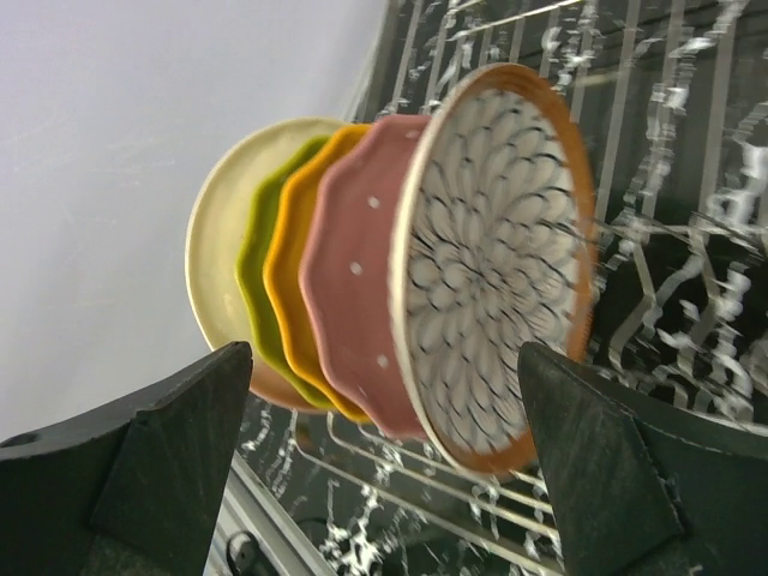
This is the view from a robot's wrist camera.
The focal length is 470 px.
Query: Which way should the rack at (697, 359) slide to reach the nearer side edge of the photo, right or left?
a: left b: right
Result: b
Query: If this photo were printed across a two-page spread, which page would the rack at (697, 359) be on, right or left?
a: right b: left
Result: a
